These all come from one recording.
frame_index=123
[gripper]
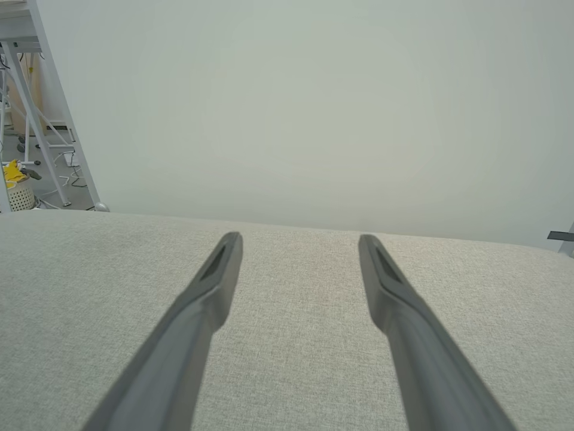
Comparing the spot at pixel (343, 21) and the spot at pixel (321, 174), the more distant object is the spot at pixel (321, 174).
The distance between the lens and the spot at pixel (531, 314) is 31.0 cm.
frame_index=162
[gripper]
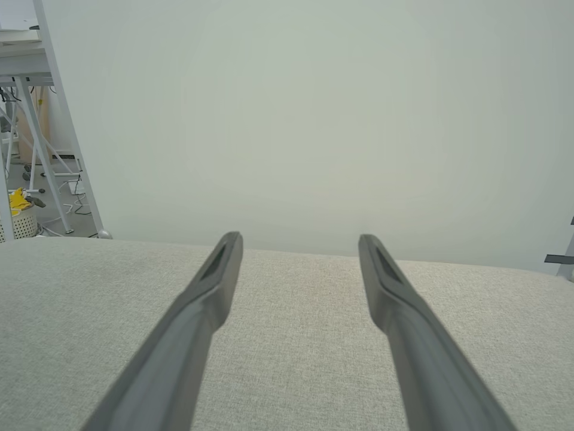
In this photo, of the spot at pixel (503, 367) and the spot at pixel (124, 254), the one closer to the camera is the spot at pixel (503, 367).
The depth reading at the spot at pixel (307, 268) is 45.0 cm.
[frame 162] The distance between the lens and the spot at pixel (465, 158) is 57.0 cm.
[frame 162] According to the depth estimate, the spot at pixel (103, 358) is 28.9 cm from the camera.
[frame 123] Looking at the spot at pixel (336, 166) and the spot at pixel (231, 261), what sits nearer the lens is the spot at pixel (231, 261).
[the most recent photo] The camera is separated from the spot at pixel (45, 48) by 65.9 cm.
